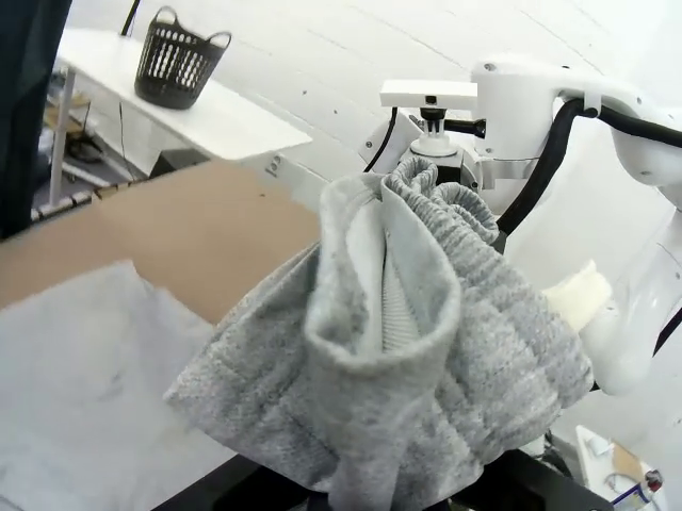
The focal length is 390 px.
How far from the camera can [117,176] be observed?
1773mm

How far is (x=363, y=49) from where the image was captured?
1500mm

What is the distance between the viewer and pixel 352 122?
1623 mm

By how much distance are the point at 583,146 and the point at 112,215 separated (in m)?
1.763

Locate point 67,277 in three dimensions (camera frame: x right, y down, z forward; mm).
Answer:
(-302, 19, 352)

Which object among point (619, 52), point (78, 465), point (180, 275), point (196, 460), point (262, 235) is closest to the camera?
point (78, 465)

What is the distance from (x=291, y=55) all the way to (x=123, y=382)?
1.620 metres

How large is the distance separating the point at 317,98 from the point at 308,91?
0.053 meters

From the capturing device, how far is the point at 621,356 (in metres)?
0.527

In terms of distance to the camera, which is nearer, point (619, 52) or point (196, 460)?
point (196, 460)

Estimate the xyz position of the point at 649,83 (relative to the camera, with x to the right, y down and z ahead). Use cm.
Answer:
(137.0, -78.3, 116.7)

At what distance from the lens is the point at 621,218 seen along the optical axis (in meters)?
1.480

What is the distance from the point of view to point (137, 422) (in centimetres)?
28.3

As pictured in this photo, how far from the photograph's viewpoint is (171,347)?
366 mm

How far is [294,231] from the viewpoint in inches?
27.33

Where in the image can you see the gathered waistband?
[416, 320]

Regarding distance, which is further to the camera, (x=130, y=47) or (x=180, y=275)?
(x=130, y=47)

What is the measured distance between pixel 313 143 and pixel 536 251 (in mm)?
1158
